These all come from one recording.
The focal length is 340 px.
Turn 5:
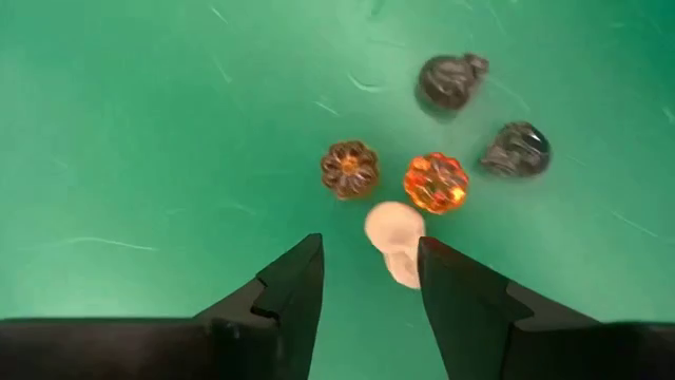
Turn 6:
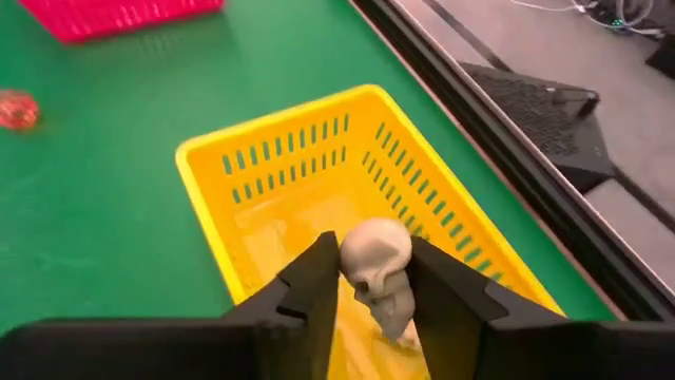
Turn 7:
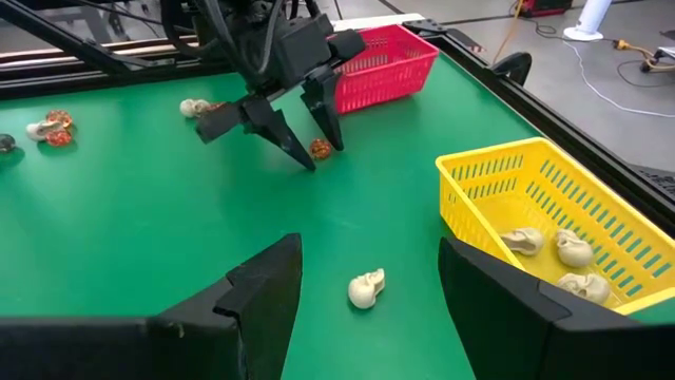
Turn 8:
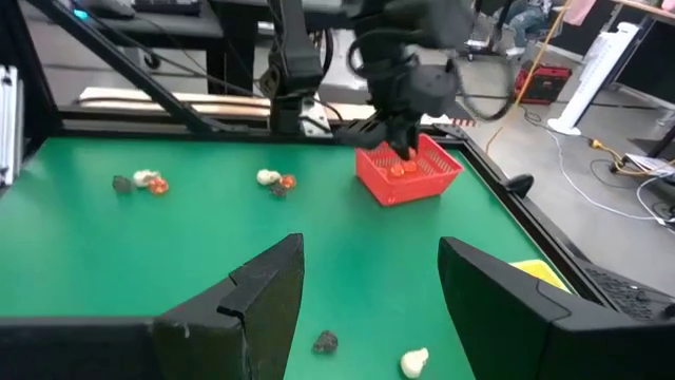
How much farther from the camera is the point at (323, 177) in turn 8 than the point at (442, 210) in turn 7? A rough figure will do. 10 in
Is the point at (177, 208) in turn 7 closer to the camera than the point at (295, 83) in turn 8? yes
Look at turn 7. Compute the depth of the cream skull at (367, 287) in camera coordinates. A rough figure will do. approx. 10 in
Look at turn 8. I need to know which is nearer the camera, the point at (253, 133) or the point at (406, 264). the point at (406, 264)
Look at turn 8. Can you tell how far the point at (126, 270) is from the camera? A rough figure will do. approx. 15 in
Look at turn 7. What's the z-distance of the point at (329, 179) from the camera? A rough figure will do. approx. 14 in
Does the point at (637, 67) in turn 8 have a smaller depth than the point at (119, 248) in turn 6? no
